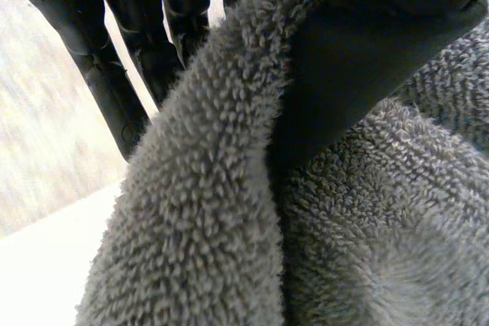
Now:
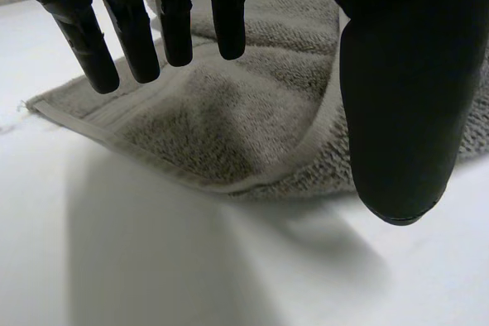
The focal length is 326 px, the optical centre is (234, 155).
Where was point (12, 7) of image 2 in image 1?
[37, 237]
